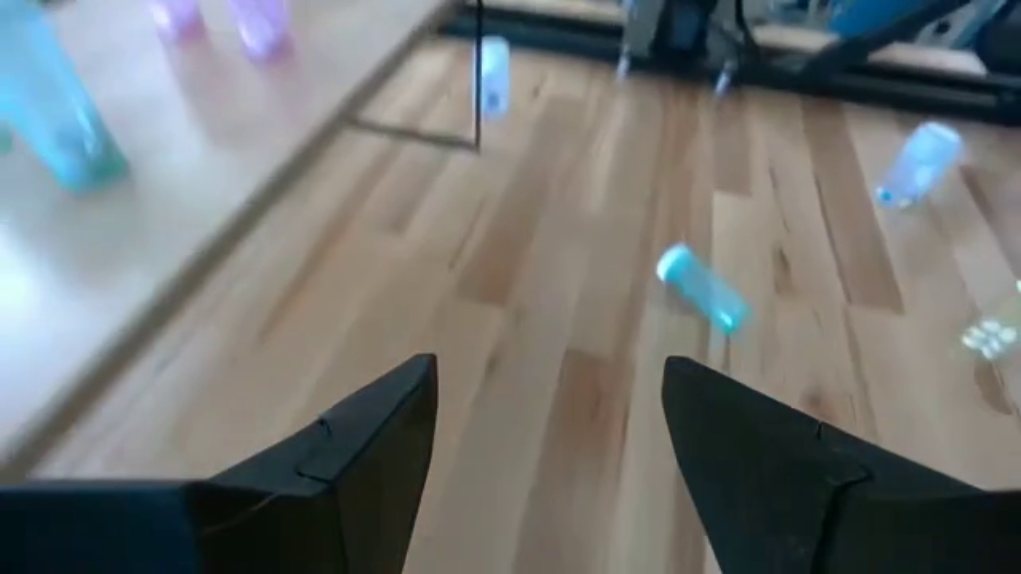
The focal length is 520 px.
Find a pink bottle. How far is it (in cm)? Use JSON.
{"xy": [272, 31], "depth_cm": 24.7}
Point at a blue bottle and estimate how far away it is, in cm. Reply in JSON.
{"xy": [681, 271], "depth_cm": 34.7}
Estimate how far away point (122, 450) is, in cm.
26.8
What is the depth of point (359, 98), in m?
0.239
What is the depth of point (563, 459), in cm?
27.5
